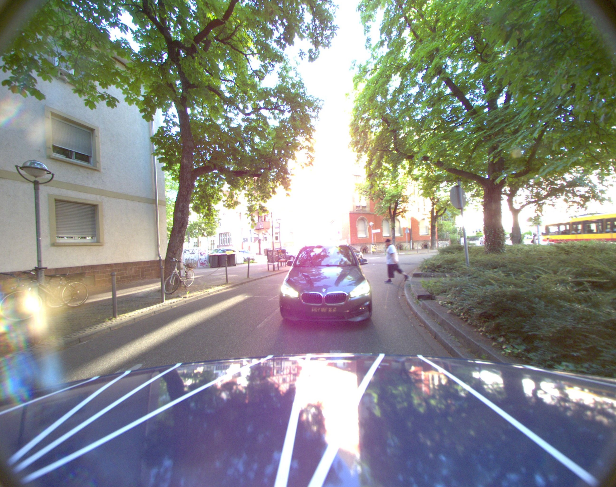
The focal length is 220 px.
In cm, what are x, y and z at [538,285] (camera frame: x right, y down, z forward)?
(305, 53, 287)

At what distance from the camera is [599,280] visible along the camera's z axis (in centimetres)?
278

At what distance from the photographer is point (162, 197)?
1121 cm

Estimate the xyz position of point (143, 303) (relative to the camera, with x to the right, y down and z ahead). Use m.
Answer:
(-5.15, 1.77, 6.72)

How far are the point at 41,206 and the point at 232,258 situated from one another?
11.1 meters

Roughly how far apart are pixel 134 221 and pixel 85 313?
17.9ft

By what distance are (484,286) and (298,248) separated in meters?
25.1

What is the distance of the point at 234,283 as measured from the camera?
9.73 meters

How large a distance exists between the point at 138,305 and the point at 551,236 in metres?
44.8

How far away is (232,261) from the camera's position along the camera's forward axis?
17810mm

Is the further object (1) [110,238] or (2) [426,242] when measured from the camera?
(2) [426,242]

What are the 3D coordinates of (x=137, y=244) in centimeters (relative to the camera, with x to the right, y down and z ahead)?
(-798, -7, 1008)

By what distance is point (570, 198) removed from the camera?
580 inches

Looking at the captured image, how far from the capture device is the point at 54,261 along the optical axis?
7364 millimetres

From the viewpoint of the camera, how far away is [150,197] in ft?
34.9

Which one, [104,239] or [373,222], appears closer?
[104,239]

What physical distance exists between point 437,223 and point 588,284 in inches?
1305

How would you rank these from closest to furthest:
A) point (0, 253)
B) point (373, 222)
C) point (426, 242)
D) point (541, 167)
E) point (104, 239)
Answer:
point (0, 253)
point (541, 167)
point (104, 239)
point (373, 222)
point (426, 242)

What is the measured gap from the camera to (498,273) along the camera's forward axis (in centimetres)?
449

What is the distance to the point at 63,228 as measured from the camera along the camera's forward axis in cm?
784

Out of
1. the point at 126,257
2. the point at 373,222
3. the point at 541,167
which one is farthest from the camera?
the point at 373,222

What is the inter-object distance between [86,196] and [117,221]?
1.34m
